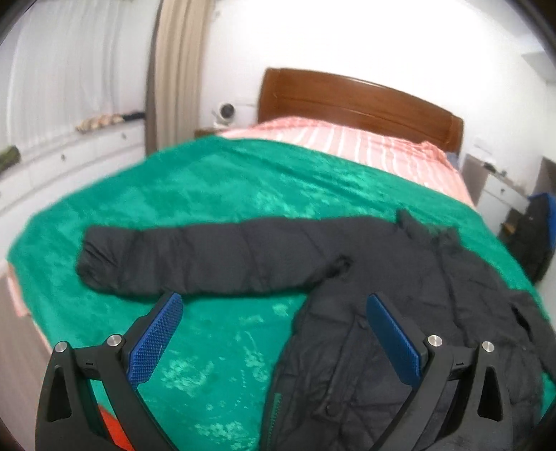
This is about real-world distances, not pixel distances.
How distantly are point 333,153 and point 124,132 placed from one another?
6.103ft

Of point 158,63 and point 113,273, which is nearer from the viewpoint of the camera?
point 113,273

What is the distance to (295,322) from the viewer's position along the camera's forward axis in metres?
0.24

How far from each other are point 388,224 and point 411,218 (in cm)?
7.7

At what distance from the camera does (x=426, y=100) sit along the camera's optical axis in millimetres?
1405

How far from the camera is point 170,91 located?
1770 mm

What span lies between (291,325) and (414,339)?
0.669ft

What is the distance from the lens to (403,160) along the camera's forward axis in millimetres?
1344

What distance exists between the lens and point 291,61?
5.520 feet

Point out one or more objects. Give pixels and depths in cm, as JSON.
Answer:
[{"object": "green bedspread", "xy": [211, 193], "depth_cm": 53.7}, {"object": "black puffer jacket", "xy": [399, 286], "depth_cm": 31.1}]

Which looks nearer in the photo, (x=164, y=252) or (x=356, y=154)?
(x=164, y=252)

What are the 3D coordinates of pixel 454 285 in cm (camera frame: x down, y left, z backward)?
(11.1, -33.9, -31.1)

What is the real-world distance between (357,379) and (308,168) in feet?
2.41

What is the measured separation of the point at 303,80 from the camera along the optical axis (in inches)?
66.57

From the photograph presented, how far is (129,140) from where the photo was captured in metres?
1.67

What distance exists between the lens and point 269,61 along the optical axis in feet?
5.74

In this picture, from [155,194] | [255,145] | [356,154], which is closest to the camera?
[155,194]

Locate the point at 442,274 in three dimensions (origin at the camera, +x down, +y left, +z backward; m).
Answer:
(0.094, -0.324, -0.339)
